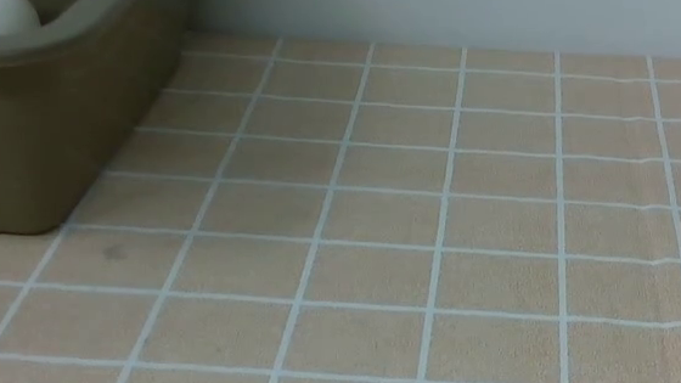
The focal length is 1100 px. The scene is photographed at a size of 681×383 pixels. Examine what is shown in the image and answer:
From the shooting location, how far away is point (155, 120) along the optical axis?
1.703ft

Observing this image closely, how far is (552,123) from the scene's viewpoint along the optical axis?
0.51 metres

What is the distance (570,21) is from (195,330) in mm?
286

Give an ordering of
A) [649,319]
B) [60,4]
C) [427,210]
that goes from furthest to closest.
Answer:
[60,4], [427,210], [649,319]

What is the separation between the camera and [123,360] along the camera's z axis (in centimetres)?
37.4

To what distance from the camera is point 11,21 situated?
54.0 centimetres

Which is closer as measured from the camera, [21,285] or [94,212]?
[21,285]

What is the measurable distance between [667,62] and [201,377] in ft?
1.06

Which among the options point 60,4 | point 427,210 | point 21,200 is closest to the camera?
point 21,200

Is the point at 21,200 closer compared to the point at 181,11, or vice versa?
the point at 21,200

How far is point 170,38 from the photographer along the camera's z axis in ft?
1.73

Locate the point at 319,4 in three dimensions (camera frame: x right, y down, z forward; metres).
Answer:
(-0.010, -0.097, 0.590)

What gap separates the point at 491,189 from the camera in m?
0.46

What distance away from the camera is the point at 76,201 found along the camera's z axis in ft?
1.47

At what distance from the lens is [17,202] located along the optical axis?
423 mm

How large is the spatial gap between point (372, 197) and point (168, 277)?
93 millimetres

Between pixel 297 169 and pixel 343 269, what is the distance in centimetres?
7.7

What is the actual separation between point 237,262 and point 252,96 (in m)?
0.14

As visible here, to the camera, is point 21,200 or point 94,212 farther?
point 94,212

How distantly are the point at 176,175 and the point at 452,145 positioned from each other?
121 mm

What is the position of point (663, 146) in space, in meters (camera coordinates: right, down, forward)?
(0.147, -0.021, 0.494)

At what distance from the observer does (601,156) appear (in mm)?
488

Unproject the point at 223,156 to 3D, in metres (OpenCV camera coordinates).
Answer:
(-0.050, -0.015, 0.492)
